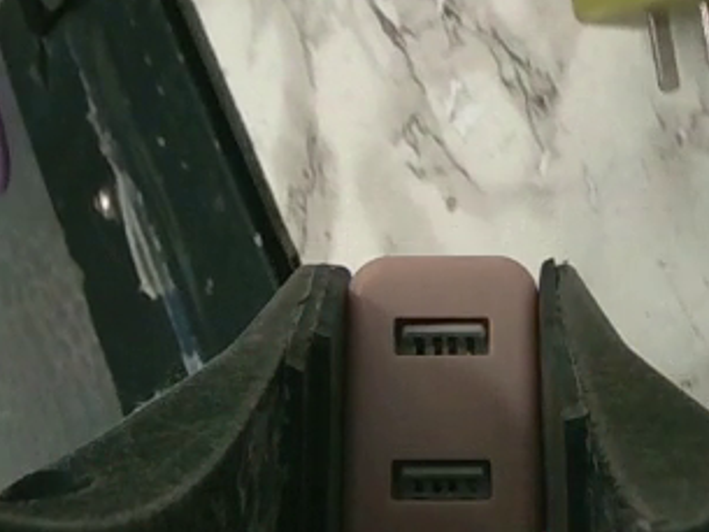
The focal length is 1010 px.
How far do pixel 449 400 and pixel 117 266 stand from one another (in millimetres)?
315

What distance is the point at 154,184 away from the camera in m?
0.39

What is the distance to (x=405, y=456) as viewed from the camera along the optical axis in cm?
12.7

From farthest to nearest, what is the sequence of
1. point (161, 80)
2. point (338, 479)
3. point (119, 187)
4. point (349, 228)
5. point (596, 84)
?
point (119, 187)
point (161, 80)
point (349, 228)
point (596, 84)
point (338, 479)

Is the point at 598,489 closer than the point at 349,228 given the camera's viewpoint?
Yes

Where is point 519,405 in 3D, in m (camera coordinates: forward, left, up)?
(0.127, -0.021, -0.017)

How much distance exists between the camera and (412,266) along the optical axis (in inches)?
5.22

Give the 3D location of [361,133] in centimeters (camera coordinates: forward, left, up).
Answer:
(29.7, -0.3, 3.9)

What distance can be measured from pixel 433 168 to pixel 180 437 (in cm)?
19.5

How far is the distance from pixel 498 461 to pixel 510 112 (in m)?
0.14

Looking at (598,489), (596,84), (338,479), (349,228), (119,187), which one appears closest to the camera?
(598,489)

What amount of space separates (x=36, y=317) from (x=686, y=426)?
447 mm

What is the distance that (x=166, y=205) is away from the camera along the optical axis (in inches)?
15.27

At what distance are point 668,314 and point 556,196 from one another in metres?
0.04

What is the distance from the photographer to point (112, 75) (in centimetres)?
41.1

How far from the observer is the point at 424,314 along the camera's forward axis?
0.13m

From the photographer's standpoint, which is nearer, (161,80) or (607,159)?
(607,159)

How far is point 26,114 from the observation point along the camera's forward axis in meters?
0.48

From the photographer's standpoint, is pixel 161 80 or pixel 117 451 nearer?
pixel 117 451

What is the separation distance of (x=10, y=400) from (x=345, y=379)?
444 millimetres

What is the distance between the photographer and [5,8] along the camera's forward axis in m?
0.48

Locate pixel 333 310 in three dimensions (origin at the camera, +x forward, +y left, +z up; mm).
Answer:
(124, 2, -5)

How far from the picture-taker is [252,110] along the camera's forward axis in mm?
340
